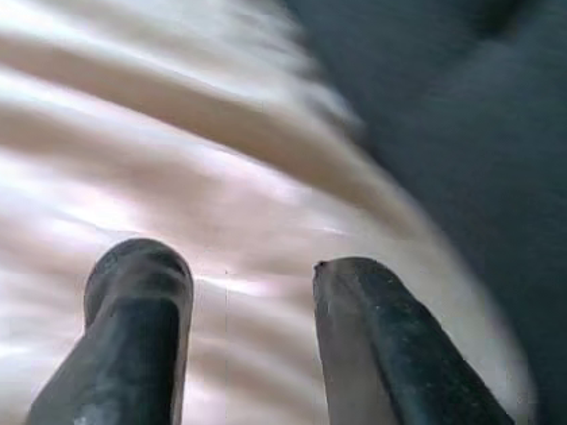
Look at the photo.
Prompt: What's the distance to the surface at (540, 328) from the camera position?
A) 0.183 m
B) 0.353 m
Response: A) 0.183 m

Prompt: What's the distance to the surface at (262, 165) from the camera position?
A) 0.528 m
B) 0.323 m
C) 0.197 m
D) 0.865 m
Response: C) 0.197 m

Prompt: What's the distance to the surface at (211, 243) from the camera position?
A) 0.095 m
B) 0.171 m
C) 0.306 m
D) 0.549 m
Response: B) 0.171 m

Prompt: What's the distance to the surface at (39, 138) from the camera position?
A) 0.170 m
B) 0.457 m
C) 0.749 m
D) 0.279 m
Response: A) 0.170 m

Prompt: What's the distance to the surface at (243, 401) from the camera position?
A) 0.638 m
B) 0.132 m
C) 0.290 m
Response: B) 0.132 m

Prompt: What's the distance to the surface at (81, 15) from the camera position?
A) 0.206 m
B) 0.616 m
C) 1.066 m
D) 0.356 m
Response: A) 0.206 m

